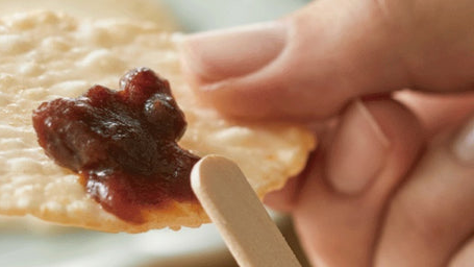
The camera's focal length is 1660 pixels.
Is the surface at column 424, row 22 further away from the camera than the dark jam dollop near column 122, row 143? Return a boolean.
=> True
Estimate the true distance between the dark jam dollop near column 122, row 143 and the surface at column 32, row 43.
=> 1.0 in.
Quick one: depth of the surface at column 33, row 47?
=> 9.7 in.
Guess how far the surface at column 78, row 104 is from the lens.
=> 9.1 in.
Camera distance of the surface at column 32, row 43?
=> 9.7 in.
